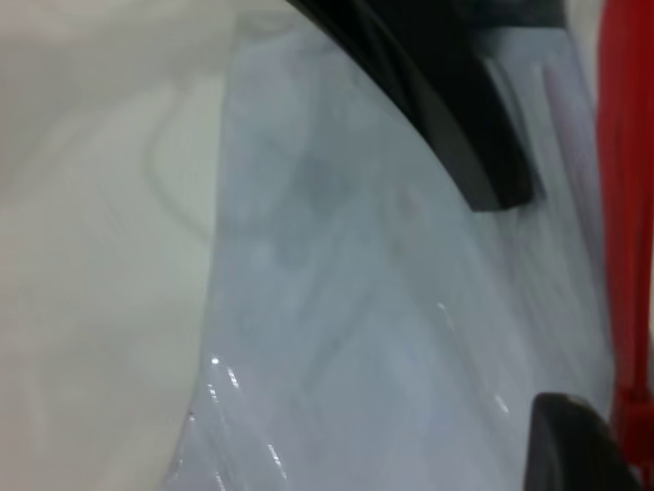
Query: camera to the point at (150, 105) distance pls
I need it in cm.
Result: 40.2
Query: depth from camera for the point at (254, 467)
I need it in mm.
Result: 302
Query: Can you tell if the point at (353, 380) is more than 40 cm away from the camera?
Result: No.
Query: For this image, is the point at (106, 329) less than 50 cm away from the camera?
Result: Yes.
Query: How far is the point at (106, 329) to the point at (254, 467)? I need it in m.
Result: 0.105
